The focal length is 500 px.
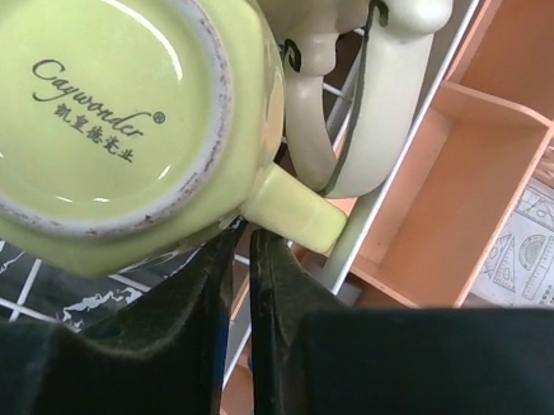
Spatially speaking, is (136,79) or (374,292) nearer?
(136,79)

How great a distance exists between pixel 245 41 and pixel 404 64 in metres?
0.041

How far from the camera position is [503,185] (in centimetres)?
18.4

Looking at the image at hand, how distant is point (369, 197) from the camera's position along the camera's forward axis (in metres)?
0.149

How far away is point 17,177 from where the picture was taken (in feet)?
0.260

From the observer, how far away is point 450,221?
0.206 m

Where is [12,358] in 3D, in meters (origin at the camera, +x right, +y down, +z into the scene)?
(-0.018, 0.010, 0.033)

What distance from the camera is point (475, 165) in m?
0.205

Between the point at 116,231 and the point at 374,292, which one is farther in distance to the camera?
the point at 374,292

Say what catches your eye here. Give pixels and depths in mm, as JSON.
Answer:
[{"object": "yellow-green cup", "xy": [84, 83], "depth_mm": 78}]

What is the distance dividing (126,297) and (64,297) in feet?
0.096

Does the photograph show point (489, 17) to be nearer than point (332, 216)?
No

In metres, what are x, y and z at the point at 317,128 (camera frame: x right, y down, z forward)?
(0.013, -0.026, 0.164)

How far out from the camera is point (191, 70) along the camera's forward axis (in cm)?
8.1

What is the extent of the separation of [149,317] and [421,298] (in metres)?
0.146

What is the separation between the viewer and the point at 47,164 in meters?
0.080

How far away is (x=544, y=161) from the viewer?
0.226 metres

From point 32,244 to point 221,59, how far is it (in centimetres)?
4.5
